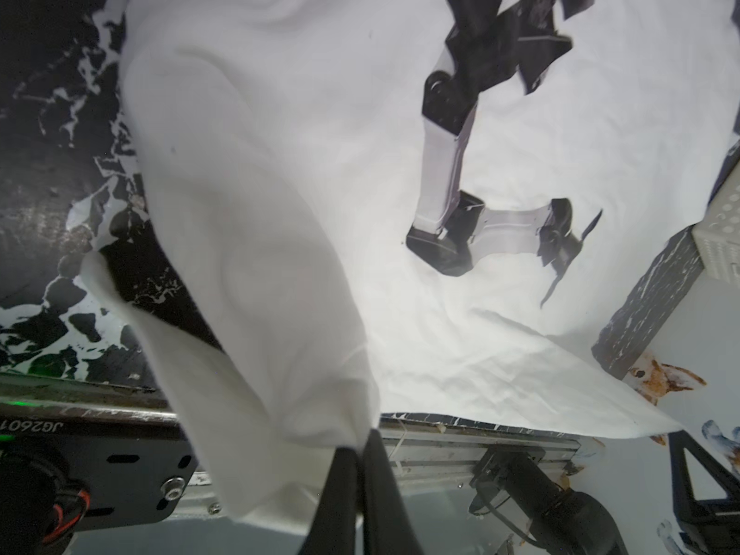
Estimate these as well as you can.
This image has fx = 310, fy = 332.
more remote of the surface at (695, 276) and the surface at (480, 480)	the surface at (695, 276)
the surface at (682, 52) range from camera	29.2 cm
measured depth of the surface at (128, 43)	11.8 cm
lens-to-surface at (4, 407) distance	15.1 cm
